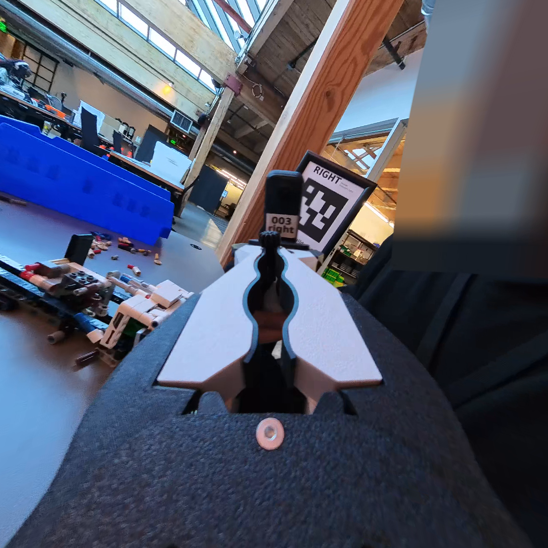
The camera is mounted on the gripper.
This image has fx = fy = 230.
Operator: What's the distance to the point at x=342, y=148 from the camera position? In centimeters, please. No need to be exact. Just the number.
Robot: 398
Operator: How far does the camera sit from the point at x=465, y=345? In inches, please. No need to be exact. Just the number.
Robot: 9
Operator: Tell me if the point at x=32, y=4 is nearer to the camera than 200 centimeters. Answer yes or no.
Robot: no
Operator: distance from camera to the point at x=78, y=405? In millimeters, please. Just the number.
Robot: 149
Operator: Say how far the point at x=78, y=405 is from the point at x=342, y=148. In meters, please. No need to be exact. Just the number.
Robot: 4.63
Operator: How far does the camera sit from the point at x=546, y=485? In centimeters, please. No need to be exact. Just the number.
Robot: 15
